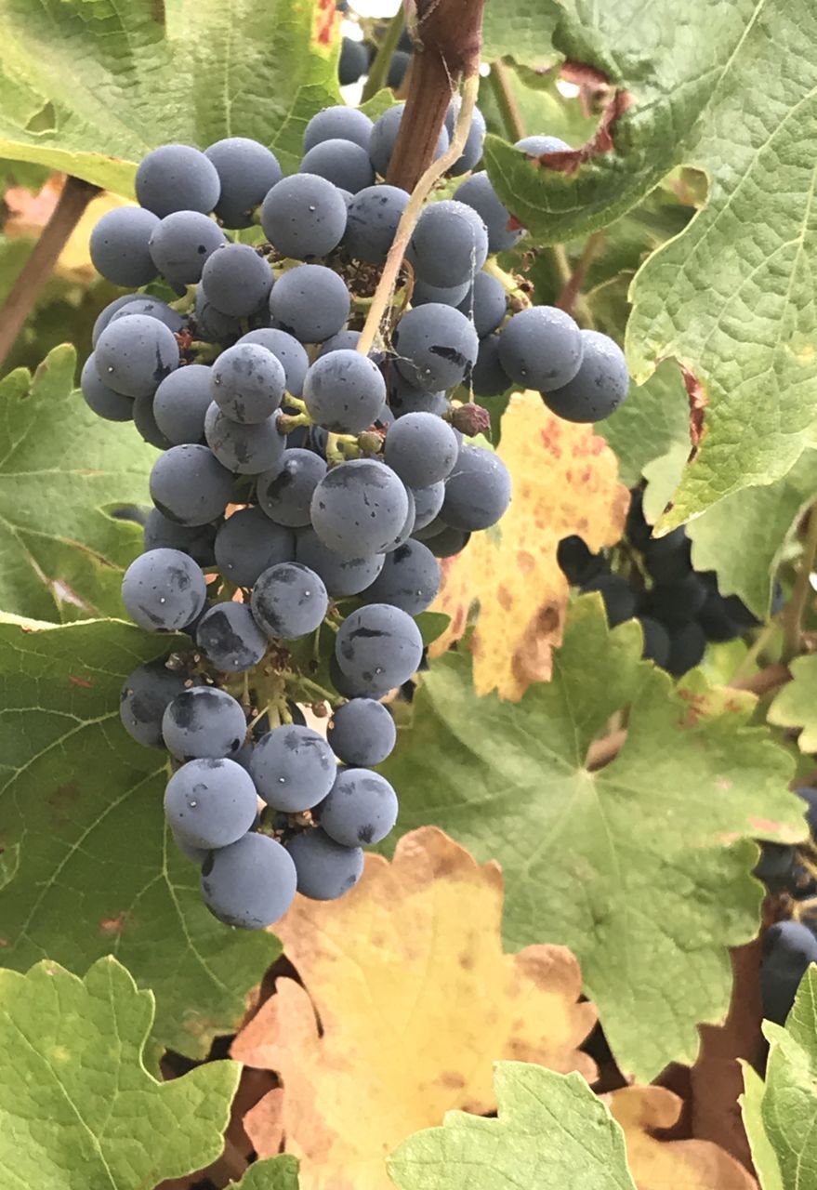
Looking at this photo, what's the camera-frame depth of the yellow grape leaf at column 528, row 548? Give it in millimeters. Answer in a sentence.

The distance from the camera to the yellow grape leaf at column 528, row 548 comes out to 303 millimetres.

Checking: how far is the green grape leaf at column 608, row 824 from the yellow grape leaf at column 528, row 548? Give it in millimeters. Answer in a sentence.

Between the green grape leaf at column 608, row 824 and the yellow grape leaf at column 528, row 548, the distance is 53 millimetres.

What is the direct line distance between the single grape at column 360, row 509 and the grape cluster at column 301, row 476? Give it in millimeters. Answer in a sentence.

The estimated distance from the grape cluster at column 301, row 476 to the single grape at column 360, row 509 is 14 millimetres.

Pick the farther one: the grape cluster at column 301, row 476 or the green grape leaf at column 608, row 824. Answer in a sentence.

Of the grape cluster at column 301, row 476 and the green grape leaf at column 608, row 824, the one sitting further away is the green grape leaf.

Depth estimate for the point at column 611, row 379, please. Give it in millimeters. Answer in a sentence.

From the lens, the point at column 611, row 379 is about 227 millimetres away.

